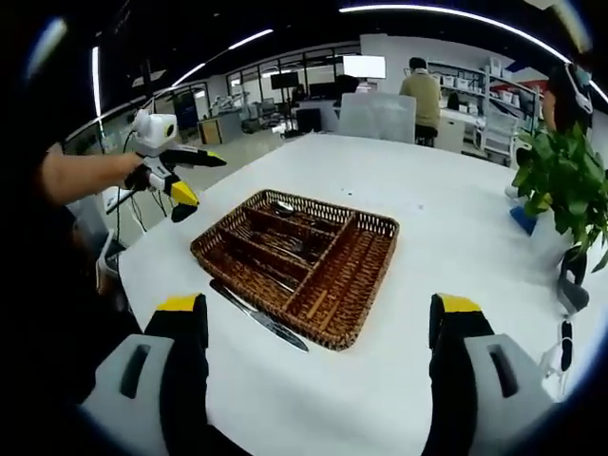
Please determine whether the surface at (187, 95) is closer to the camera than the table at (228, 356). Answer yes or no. no
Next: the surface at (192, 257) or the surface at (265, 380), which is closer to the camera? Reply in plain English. Out of the surface at (192, 257) and the surface at (265, 380), closest to the camera is the surface at (265, 380).
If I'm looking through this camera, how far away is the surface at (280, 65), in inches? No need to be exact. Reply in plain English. Measured from the camera, the surface at (280, 65) is 189 in away.
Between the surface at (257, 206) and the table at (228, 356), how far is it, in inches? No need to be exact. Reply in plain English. The estimated distance from the surface at (257, 206) to the table at (228, 356) is 15 in.
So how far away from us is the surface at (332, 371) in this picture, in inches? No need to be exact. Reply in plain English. In this image, the depth of the surface at (332, 371) is roughly 8 in.
